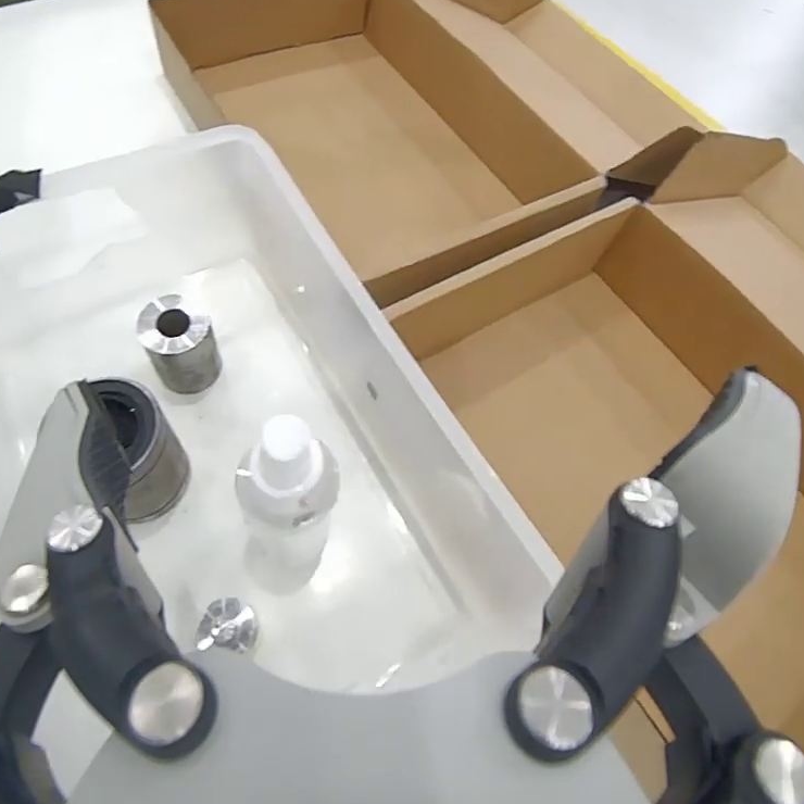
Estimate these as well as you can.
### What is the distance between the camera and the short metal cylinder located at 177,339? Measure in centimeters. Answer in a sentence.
The depth of the short metal cylinder located at 177,339 is 27.2 cm.

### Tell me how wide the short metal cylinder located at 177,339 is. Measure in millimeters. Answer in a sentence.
For the short metal cylinder located at 177,339, the width is 35 mm.

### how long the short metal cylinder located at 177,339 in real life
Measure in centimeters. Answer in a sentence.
The object referred to as the short metal cylinder located at 177,339 is roughly 5.8 cm long.

